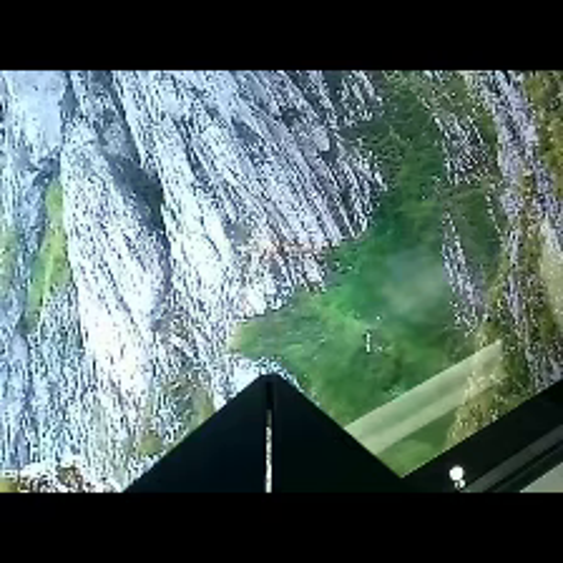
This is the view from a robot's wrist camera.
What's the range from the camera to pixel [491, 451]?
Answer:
About 48.5 centimetres from the camera.
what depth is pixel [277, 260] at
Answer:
Somewhere near 42.3 centimetres.
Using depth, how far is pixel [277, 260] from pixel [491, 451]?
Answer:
Around 23.8 centimetres, point to point.
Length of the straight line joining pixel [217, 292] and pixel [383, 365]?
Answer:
Close to 13.8 centimetres.
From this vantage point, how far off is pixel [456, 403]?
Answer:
About 47.2 centimetres from the camera.
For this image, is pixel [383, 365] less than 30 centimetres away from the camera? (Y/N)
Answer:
N
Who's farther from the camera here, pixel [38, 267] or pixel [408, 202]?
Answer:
My answer is pixel [408, 202].
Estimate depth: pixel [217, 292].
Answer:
The depth is 41.0 centimetres.
